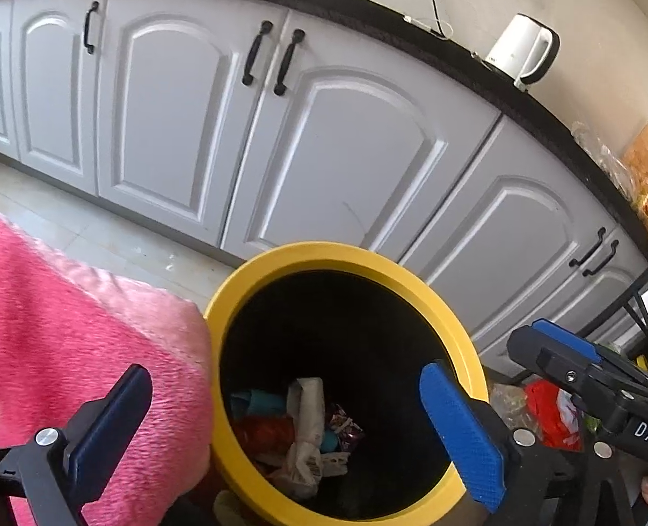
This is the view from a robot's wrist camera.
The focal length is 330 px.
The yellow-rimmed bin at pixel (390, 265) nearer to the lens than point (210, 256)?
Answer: Yes.
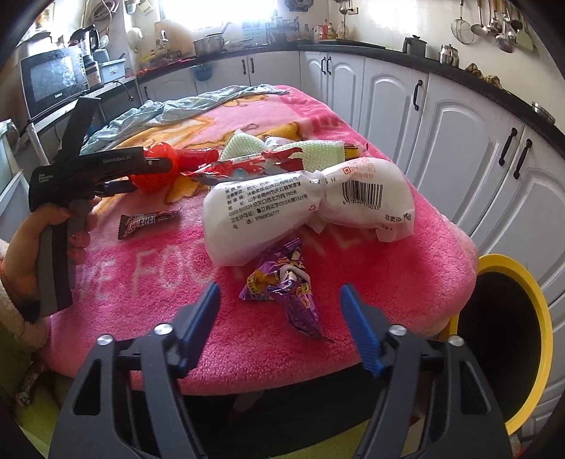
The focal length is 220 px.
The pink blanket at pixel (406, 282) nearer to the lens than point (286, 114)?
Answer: Yes.
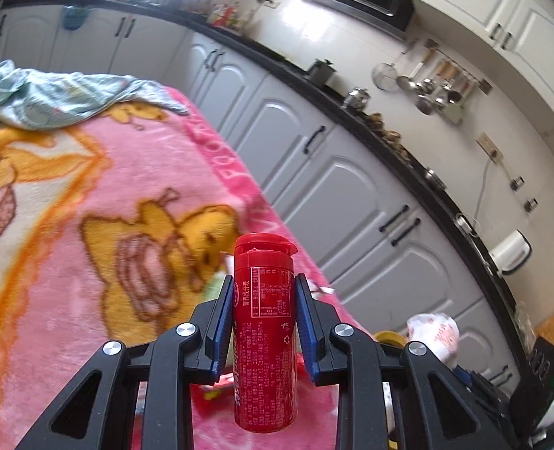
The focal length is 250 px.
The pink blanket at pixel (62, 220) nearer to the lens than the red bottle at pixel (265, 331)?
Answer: No.
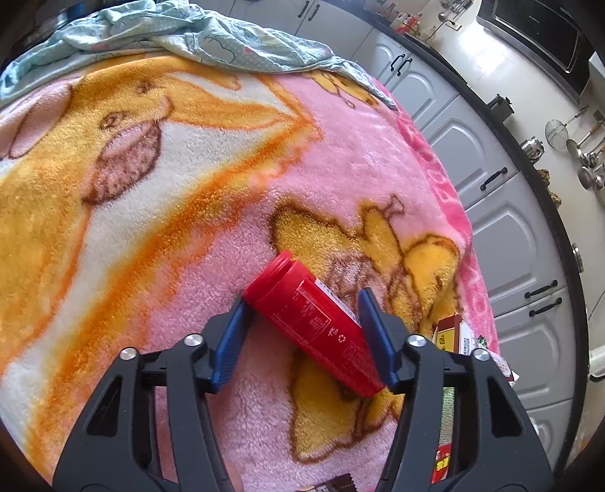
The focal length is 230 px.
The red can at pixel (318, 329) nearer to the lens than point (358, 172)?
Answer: Yes.
